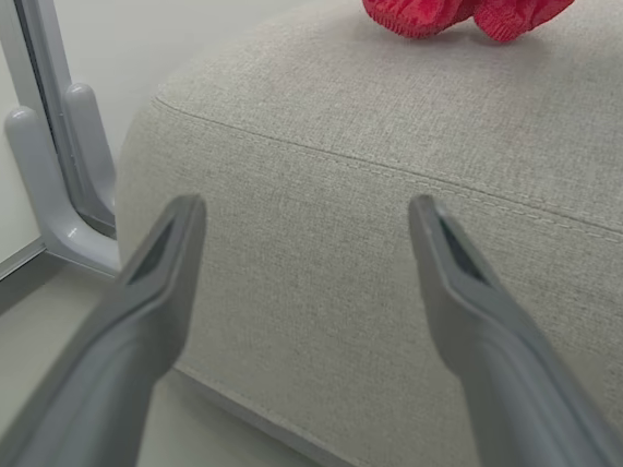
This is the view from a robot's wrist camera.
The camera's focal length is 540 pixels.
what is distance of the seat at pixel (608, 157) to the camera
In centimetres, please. It's 25.0 cm away.
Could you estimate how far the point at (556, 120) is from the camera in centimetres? 27.0 cm or so.
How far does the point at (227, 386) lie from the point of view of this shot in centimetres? The camera is 42.3 cm from the point at (227, 386).
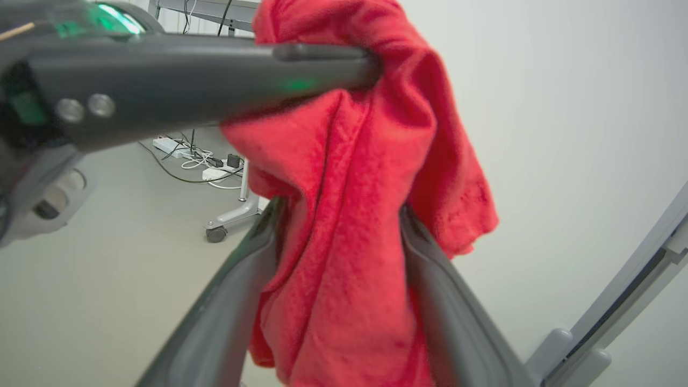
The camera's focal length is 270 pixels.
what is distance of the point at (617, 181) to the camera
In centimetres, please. It's 45.0 cm away.
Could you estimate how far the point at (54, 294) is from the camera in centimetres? 58.3 cm or so.
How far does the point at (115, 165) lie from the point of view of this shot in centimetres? The camera is 116.5 cm from the point at (115, 165).
